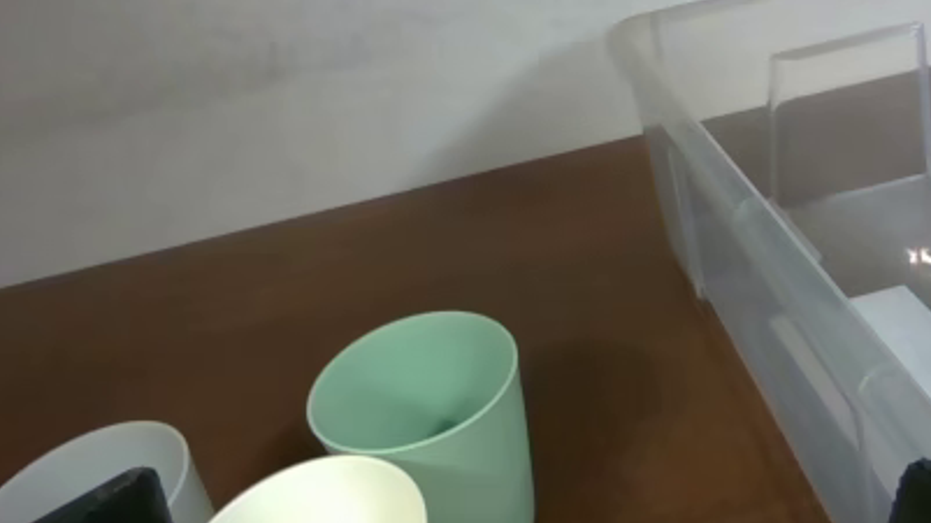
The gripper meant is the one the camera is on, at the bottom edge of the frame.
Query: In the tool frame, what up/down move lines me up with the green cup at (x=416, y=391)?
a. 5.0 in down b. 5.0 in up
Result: a.
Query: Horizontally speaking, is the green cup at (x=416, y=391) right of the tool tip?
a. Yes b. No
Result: b.
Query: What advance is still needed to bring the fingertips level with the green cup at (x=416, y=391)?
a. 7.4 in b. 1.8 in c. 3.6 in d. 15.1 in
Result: a.
